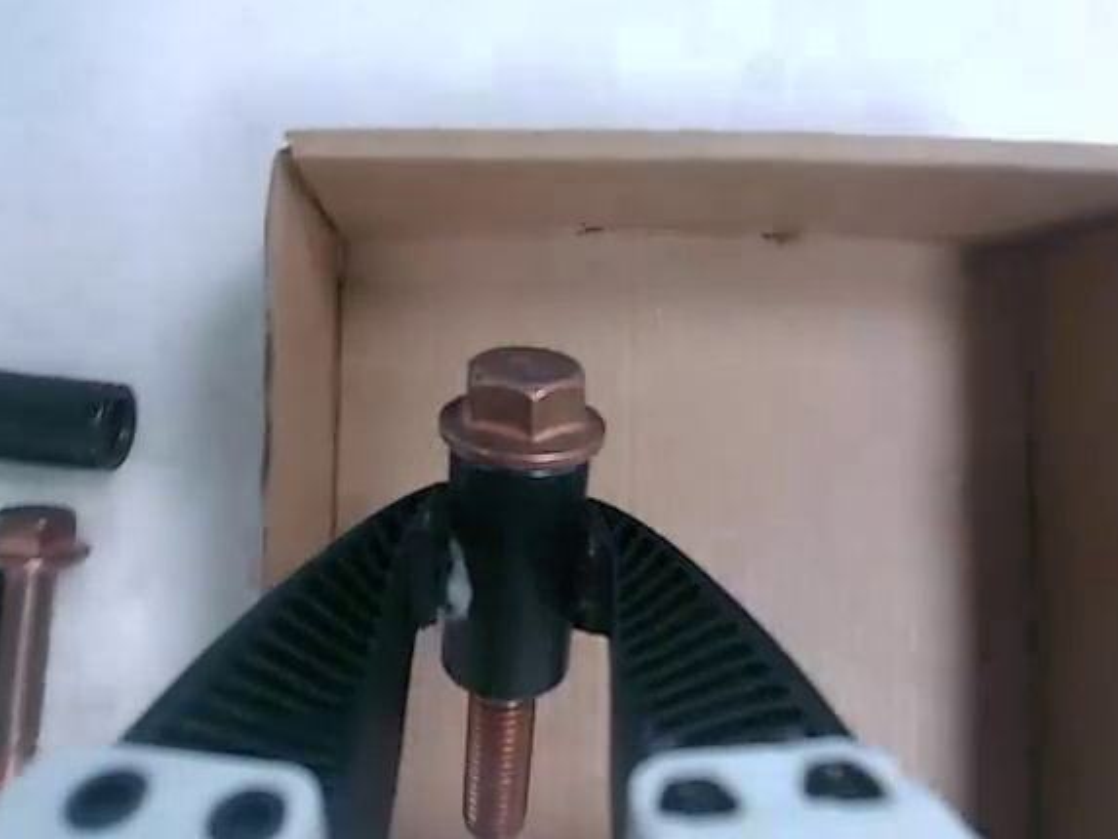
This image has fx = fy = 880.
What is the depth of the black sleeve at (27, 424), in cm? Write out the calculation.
True size ≈ 1.7 cm
Edge pixels: (23, 463), (33, 376)
Size in the image = √((33 − 23)² + (463 − 376)²) = 88 px
Depth = focal length × true size ÷ size in the image = 880 × 1.7 ÷ 88 = 17.0 cm
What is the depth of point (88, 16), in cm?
18.7
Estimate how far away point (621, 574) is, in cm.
11.0
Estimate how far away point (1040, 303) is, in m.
0.19
